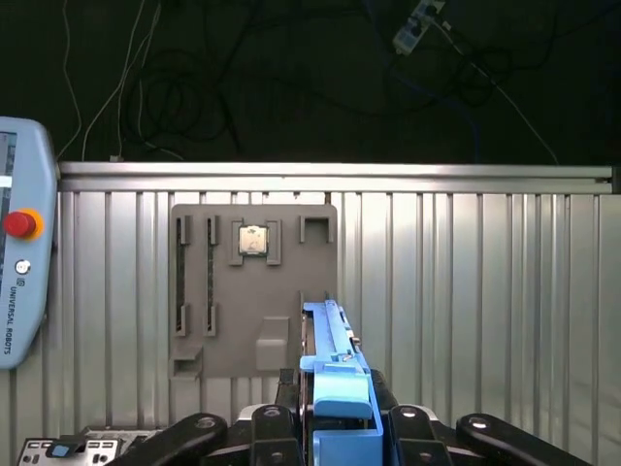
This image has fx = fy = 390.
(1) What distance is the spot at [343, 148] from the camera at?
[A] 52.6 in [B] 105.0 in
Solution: A
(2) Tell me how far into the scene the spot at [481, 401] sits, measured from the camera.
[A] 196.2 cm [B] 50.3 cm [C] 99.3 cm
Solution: B
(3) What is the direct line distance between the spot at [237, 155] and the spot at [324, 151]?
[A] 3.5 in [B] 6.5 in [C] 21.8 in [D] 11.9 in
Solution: D
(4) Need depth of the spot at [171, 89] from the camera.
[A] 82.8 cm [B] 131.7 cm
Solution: B
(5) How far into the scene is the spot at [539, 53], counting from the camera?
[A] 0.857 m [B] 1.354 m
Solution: B
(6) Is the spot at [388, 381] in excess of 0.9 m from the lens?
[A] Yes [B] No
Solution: B
